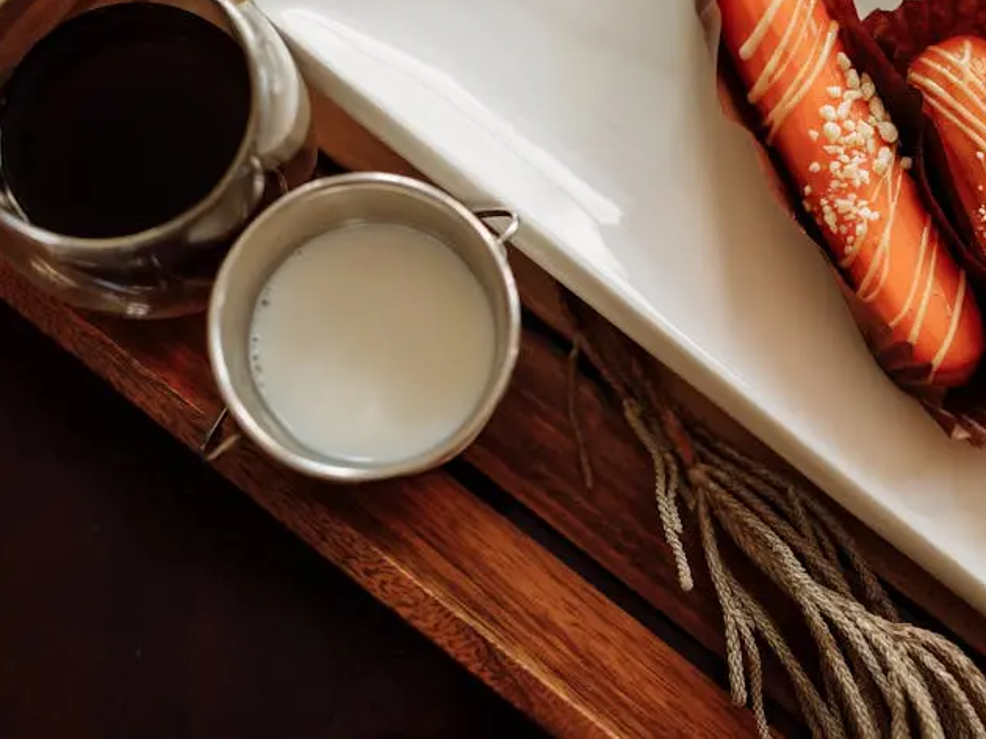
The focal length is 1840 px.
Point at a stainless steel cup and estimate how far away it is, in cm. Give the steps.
Pixel: (324, 218)
Edges: (221, 393), (503, 209)
Size in pixels = √((503 - 221)² + (393 - 209)²) = 337 px
Actual size ≈ 7.5 cm
Depth = focal length × actual size / size in pixels = 1840 × 7.5 / 337 = 40.9 cm
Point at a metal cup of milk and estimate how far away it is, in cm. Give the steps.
Pixel: (365, 328)
Edges: (237, 421), (515, 218)
Size in pixels = √((515 - 237)² + (421 - 218)²) = 344 px
Actual size ≈ 7.9 cm
Depth = focal length × actual size / size in pixels = 1840 × 7.9 / 344 = 42.3 cm
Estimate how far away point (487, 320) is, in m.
0.421
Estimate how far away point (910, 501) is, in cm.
43.2
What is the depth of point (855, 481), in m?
0.427
